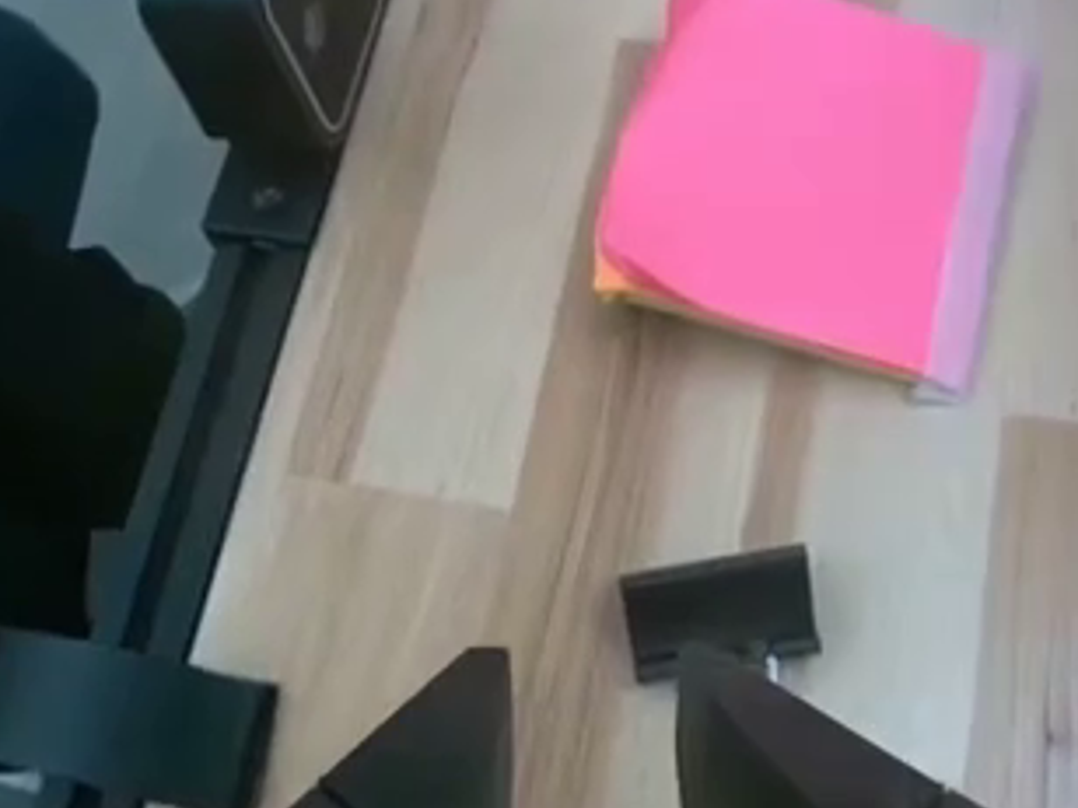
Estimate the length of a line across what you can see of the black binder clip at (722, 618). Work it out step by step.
Actual size ≈ 3.3 cm
Opposite edges: (629, 632), (812, 606)
Size in pixels = √((812 - 629)² + (632 - 606)²) = 185 px
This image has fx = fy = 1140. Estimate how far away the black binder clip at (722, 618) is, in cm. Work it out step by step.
Depth = focal length · actual size / size in pixels = 1140 · 3.3 / 185 = 20.3 cm
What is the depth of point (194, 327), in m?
0.240
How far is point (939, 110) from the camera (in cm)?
22.7
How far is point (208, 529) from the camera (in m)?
0.225
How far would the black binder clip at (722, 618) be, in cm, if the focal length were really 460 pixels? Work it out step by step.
Depth = focal length · actual size / size in pixels = 460 · 3.3 / 185 = 8.2 cm
